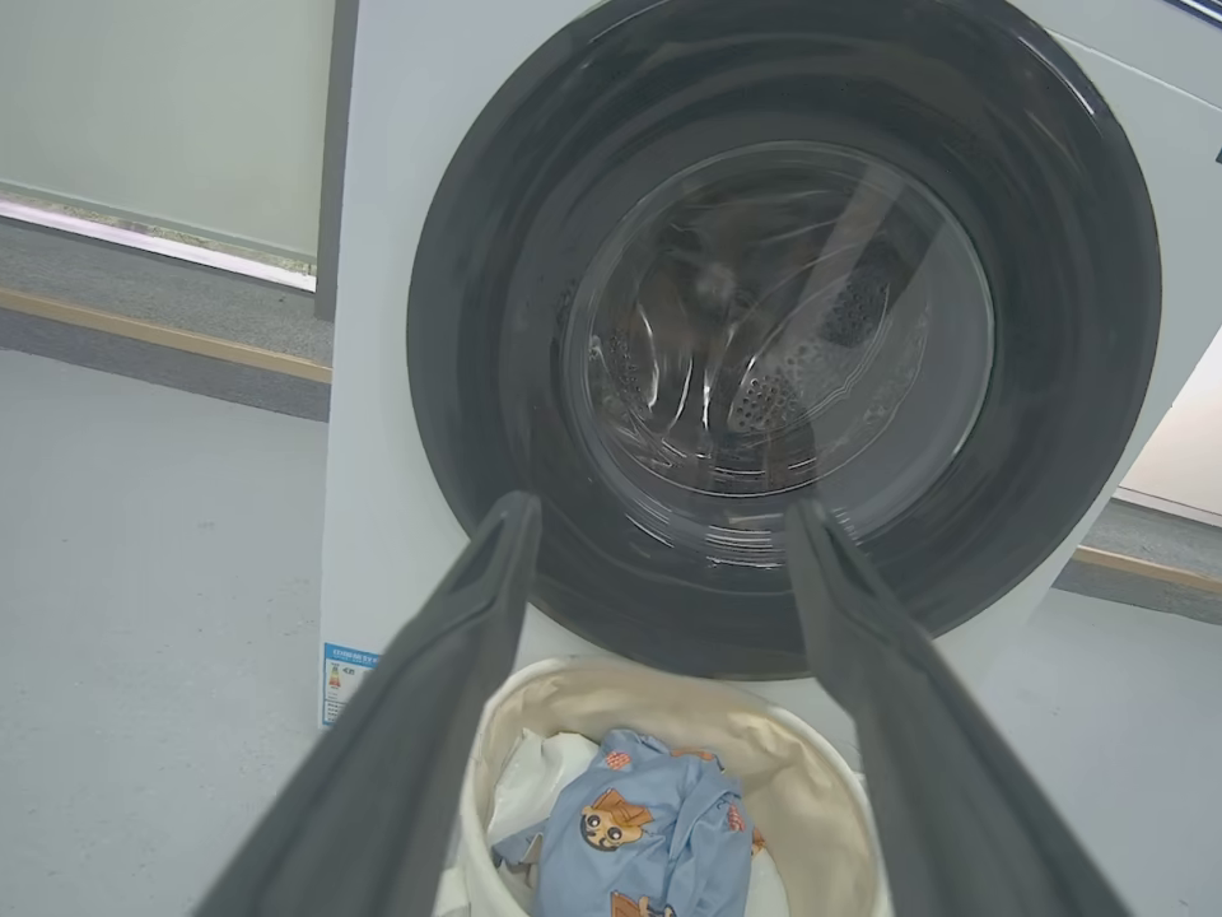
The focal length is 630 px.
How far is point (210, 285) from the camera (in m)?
1.162
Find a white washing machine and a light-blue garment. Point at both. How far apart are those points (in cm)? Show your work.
White washing machine: pixel (821, 246), depth ~ 43.4 cm
Light-blue garment: pixel (647, 829), depth ~ 41.6 cm
Offset in the image plane ~ 40.9 cm
Depth offset = 43.4 - 41.6 = 1.8 cm
Distance = sqrt(offset in the image plane**2 + depth offset**2) = sqrt(40.9**2 + 1.8**2) = 40.9 cm
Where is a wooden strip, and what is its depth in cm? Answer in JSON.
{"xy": [302, 364], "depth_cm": 108.4}
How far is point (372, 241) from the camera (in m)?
0.400
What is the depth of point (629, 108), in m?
0.356
